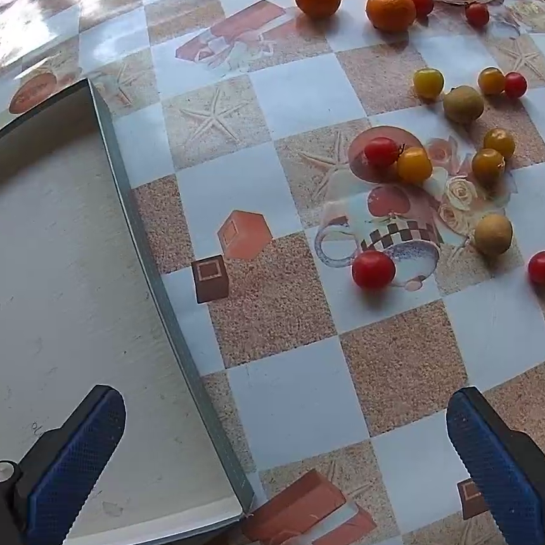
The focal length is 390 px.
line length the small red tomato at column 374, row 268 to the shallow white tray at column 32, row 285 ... 22 cm.
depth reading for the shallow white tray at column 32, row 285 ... 22 cm.
